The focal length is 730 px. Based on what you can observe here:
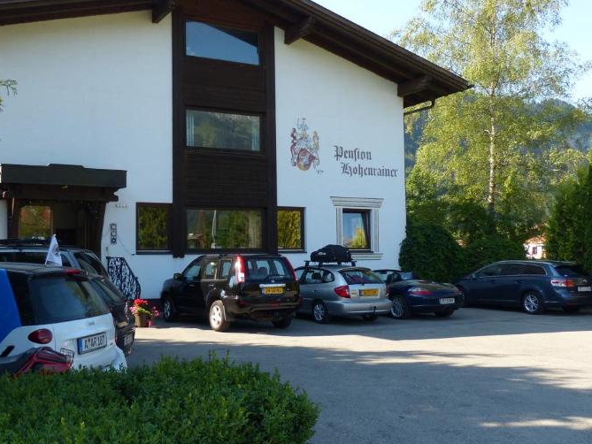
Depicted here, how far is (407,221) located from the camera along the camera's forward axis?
2610 centimetres

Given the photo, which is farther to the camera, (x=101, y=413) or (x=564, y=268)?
(x=564, y=268)

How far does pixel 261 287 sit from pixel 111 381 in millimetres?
10784

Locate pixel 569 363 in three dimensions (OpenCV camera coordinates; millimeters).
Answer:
(4148, 2149, 11366)

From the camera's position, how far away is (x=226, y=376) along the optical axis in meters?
4.62

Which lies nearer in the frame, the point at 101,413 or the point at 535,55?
the point at 101,413

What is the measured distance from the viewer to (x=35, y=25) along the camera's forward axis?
714 inches

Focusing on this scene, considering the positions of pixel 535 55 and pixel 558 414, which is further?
pixel 535 55

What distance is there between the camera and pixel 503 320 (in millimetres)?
18540

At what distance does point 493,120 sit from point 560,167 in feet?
13.6

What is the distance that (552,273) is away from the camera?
20254 mm

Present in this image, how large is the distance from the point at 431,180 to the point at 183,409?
32.4 metres

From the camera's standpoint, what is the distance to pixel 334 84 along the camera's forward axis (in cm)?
2327

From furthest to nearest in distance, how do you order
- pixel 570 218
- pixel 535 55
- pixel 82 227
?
pixel 535 55 → pixel 570 218 → pixel 82 227

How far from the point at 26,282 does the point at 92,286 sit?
37.5 inches

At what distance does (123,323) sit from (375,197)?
15.4 meters

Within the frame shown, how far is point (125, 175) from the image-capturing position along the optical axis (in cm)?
1795

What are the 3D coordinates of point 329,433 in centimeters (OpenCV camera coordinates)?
(32, 202, 697)

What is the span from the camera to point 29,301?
20.7ft

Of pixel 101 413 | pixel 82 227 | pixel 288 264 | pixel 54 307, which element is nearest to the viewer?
pixel 101 413

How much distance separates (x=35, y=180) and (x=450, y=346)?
9.89 m

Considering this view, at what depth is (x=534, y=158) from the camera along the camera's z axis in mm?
34317

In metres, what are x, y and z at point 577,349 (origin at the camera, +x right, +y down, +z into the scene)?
(4.90, 2.23, 13.05)
